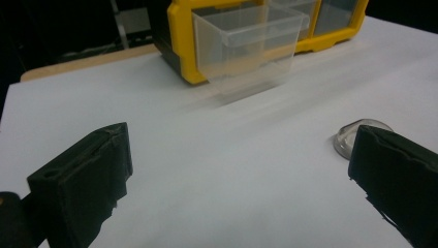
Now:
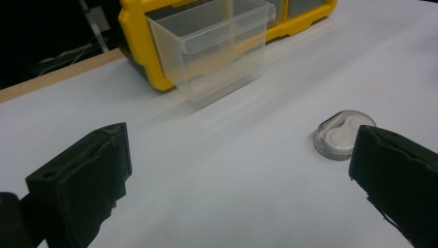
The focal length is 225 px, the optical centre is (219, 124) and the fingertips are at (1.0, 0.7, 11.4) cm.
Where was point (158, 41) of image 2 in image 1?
[198, 37]
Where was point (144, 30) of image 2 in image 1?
[188, 24]
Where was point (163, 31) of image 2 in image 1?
[207, 25]
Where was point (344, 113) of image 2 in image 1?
[364, 121]
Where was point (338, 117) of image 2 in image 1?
[358, 123]
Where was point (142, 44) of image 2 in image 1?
[183, 37]
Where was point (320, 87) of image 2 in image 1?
[342, 98]
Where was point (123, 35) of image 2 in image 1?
[167, 27]
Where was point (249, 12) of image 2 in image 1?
[285, 19]
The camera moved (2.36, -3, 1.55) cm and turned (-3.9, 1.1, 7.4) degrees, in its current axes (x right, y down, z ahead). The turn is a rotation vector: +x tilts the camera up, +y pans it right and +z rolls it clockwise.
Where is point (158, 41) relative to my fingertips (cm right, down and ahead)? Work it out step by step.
Same point in image 1: (198, 37)
Lens distortion: small
Corrected for the turn = (198, 37) rotated by (3.9, -1.1, -7.4) degrees = (181, 23)
Disparity in x = 181 - 158 = 23 px
Pixels from centre = 181 - 219 = -38 px
Depth = (focal length × move right - pixels from centre × move ahead) / disparity = (225 × 2.36 - (-38) × 1.55) / 23 = (531 - (-58.9)) / 23 = 589.9 / 23 = 25.6 cm
Right of the camera = (x - centre x) × depth / focal length = (158 - 219) × 25.6 / 225 = -6.9 cm
Down from the camera = (y - centre y) × depth / focal length = (41 - 124) × 25.6 / 225 = -9.4 cm
From the fingertips = (right, down, depth) - fingertips = (-6.9, -9.4, 25.6) - (1.0, 0.7, 11.4) = (-7.9, -10.1, 14.2) cm
Is that point where the fingertips would close? no
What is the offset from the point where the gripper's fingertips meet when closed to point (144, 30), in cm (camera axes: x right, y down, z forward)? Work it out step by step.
Same point in image 1: (188, 24)
Lens distortion: small
Corrected for the turn = (188, 24) rotated by (3.9, -1.1, -7.4) degrees = (168, 10)
Disparity in x = 168 - 144 = 24 px
Pixels from centre = 168 - 219 = -51 px
Depth = (focal length × move right - pixels from centre × move ahead) / disparity = (225 × 2.36 - (-51) × 1.55) / 24 = (531 - (-79.05)) / 24 = 610.05 / 24 = 25.4 cm
Right of the camera = (x - centre x) × depth / focal length = (144 - 219) × 25.4 / 225 = -8.5 cm
Down from the camera = (y - centre y) × depth / focal length = (30 - 124) × 25.4 / 225 = -10.6 cm
From the fingertips = (right, down, depth) - fingertips = (-8.5, -10.6, 25.4) - (1.0, 0.7, 11.4) = (-9.5, -11.3, 14.0) cm
Is that point where the fingertips would close? no
